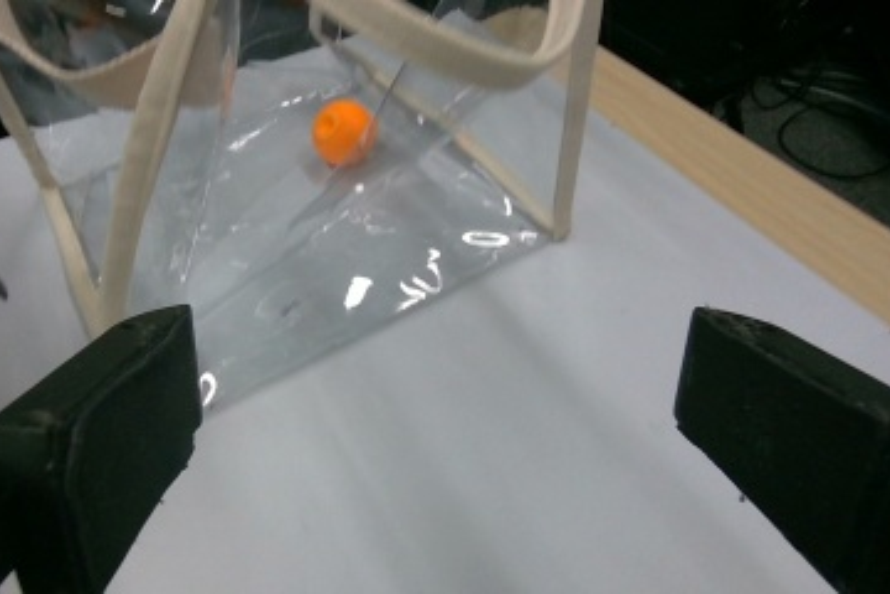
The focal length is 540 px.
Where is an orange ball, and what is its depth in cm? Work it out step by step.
Position in the image: (344, 129)
Edge pixels: (321, 155), (366, 110)
Size in the image = √((366 − 321)² + (155 − 110)²) = 64 px
Real size ≈ 4.3 cm
Distance = focal length × real size ÷ size in the image = 540 × 4.3 ÷ 64 = 36.3 cm
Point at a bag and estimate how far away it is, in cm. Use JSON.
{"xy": [300, 157], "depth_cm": 36.0}
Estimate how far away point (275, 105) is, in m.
0.395
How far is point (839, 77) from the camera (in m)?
1.519
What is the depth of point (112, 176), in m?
0.346
